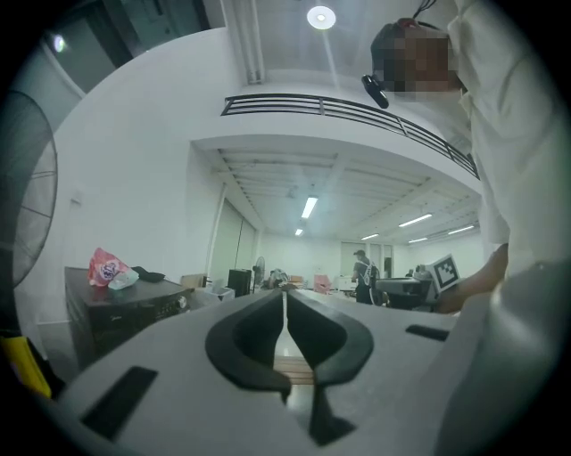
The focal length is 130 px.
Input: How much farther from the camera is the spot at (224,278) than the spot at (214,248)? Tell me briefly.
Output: About 0.54m further away.
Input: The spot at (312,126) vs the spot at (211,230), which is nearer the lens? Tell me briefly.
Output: Should be the spot at (312,126).
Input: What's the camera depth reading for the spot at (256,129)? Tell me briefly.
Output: Roughly 1.34m.
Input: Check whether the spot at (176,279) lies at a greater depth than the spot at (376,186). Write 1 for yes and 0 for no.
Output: 0
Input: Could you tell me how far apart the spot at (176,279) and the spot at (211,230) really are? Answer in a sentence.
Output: I'd say 1.06m.
